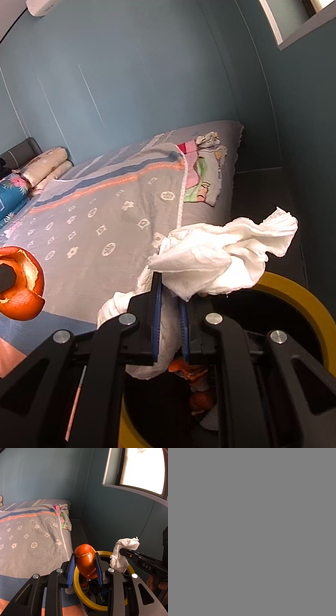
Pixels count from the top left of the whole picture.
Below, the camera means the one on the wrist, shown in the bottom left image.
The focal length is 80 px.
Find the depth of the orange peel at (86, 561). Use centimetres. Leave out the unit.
10.5
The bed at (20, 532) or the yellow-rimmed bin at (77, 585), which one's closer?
yellow-rimmed bin
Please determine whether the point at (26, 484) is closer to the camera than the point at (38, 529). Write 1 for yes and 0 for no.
0
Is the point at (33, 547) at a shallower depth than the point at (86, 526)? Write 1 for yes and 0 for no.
1
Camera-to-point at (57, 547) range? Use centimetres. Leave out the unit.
41.6
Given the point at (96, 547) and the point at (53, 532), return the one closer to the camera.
point at (53, 532)
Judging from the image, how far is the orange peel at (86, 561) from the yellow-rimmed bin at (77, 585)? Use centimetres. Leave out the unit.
17.0
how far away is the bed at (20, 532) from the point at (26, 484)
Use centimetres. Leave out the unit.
143.4
